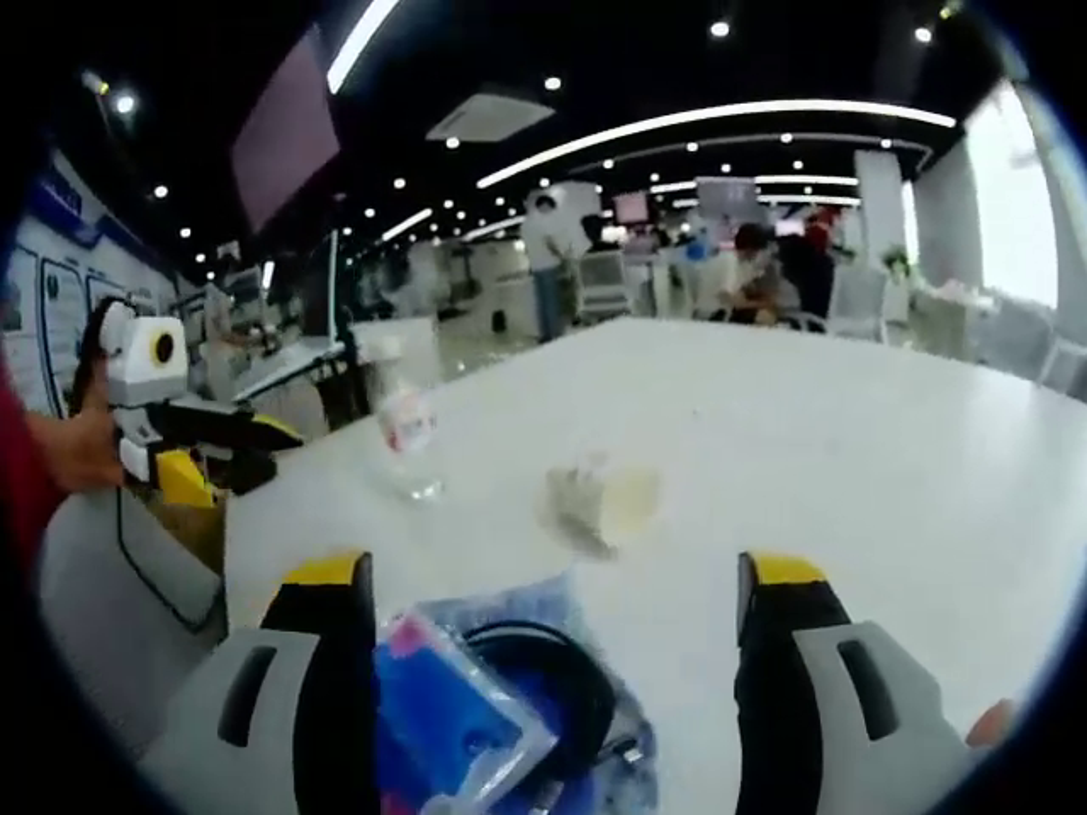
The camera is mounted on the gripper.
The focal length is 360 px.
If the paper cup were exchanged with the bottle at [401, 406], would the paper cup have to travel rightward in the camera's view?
No.
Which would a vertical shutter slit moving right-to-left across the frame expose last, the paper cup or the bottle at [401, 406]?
The bottle.
